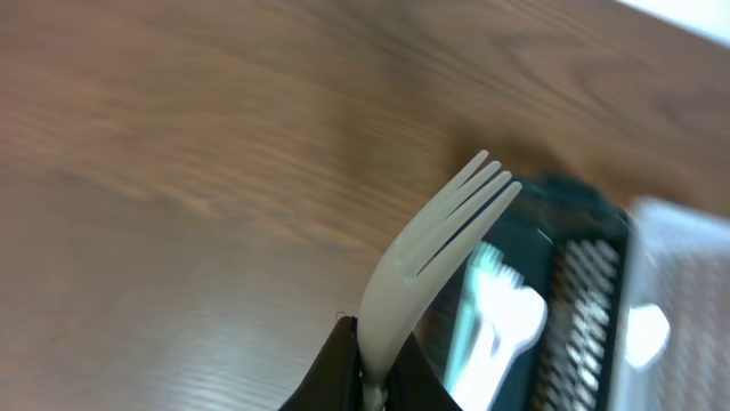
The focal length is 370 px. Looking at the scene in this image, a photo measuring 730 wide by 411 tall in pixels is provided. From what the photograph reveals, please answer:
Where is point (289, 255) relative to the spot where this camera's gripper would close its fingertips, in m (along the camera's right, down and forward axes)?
(-0.066, 0.008, 0.223)

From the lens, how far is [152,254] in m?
0.300

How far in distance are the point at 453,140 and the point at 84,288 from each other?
0.337 metres

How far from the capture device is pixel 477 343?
32.3cm

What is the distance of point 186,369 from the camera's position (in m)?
0.294

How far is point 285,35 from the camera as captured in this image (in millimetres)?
340

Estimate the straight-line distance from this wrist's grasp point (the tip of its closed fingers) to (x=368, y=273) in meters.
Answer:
0.234

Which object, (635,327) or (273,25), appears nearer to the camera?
(273,25)

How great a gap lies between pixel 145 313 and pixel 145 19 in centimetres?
25.0

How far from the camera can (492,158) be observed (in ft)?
1.183

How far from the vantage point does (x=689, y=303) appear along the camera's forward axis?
381 mm

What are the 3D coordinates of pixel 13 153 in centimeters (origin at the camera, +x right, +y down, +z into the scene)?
(-28.1, -4.2, 29.1)

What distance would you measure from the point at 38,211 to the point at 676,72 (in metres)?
0.639

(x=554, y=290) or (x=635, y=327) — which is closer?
(x=554, y=290)

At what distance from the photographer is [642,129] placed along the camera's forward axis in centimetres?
39.6

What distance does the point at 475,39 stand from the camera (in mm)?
372

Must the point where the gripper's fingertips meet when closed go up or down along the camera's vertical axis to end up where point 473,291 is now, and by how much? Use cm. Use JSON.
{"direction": "down", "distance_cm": 4.1}

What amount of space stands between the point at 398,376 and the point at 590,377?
281mm

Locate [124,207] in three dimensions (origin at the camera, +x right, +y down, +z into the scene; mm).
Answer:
(-198, 1, 300)

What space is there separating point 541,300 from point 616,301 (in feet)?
0.224

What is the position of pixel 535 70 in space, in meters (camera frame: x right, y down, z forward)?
(0.173, -0.141, 0.380)

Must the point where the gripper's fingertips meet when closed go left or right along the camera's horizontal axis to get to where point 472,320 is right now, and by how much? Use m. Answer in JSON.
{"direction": "right", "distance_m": 0.092}

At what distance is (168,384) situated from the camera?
0.291 meters

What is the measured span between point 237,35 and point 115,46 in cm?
10.2
